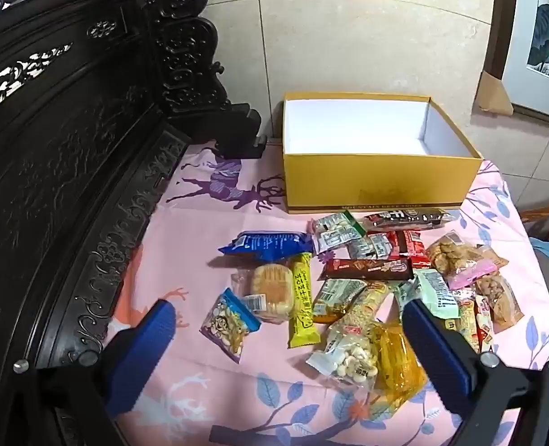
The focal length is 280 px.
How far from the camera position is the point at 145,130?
45.6cm

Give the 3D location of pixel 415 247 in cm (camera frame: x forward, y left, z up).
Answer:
(36.3, -20.4, -3.5)

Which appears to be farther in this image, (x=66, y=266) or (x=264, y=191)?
(x=264, y=191)

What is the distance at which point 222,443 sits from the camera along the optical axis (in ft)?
0.79

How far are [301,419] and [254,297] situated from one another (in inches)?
6.27

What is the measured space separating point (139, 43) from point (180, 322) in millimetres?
474

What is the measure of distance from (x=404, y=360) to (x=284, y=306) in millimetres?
154

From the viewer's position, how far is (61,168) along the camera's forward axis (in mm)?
270

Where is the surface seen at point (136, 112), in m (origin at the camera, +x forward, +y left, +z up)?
(0.423, 0.247, 0.195)

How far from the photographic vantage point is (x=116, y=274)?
0.33 metres

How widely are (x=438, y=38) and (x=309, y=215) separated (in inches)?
17.54

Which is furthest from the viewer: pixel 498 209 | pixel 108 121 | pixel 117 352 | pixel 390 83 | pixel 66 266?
pixel 390 83

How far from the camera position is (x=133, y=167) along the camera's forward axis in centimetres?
42.0

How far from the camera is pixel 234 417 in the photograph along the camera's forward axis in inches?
10.39

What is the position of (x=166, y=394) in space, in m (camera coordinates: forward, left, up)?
(0.282, 0.138, -0.215)

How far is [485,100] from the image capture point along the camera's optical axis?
426mm

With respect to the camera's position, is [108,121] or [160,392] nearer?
[160,392]

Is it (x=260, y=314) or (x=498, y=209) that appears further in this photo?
(x=498, y=209)

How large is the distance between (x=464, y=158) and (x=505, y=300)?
22.3 cm

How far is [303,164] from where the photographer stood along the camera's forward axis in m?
0.38

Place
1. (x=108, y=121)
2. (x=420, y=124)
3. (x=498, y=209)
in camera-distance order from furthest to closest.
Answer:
(x=420, y=124)
(x=498, y=209)
(x=108, y=121)

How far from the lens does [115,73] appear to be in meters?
0.34

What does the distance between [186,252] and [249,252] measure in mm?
133
